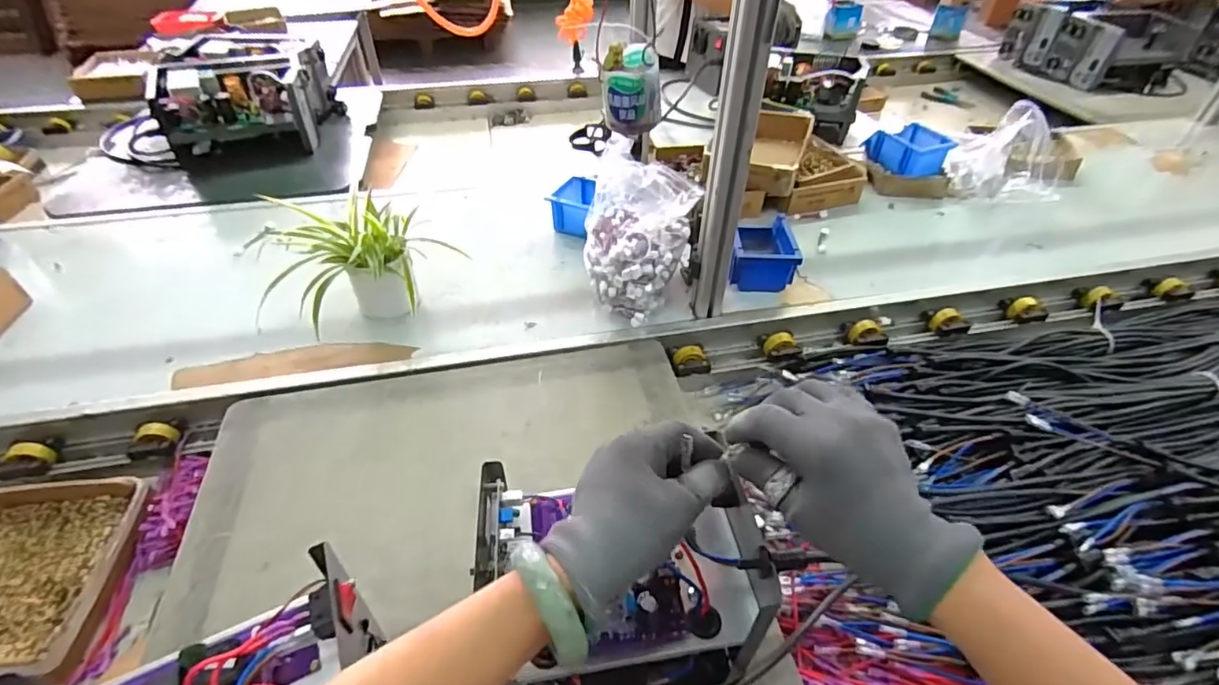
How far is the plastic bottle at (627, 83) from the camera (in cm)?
59.5
